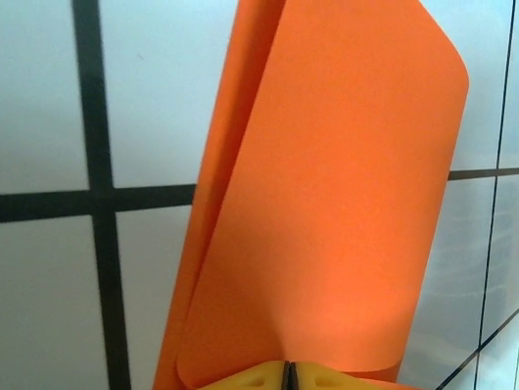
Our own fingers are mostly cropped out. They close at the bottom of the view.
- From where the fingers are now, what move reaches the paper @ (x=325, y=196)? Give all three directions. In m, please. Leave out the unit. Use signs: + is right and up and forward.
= +0.009, +0.038, +0.024
